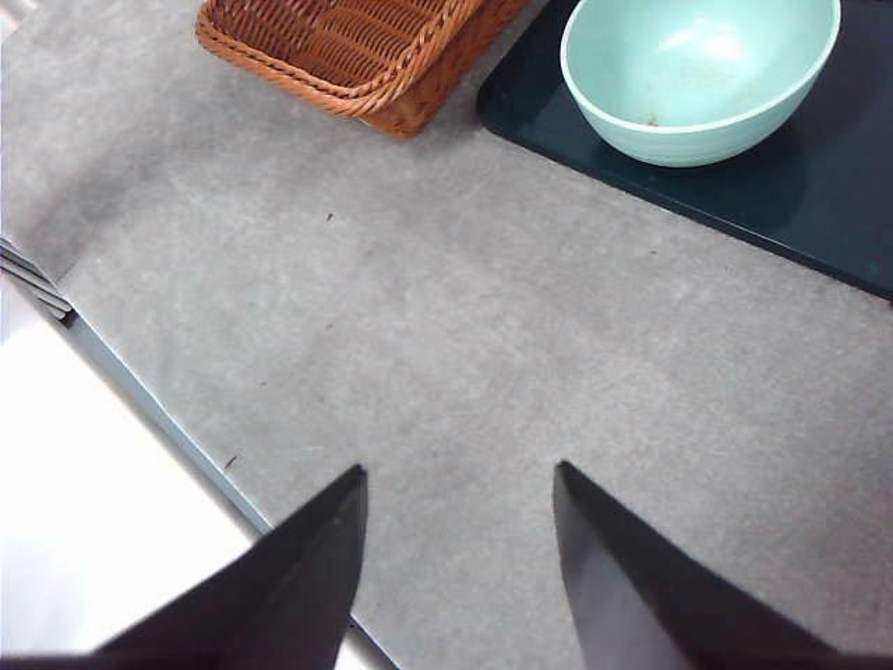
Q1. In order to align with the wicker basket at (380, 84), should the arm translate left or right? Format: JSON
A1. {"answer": "left"}

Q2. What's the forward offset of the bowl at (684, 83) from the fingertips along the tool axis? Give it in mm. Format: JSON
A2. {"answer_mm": 266}

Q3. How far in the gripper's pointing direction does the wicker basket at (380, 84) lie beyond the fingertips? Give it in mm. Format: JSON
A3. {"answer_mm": 259}

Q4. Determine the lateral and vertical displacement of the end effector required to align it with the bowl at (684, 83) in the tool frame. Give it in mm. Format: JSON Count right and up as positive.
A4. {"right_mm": 123, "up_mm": 74}

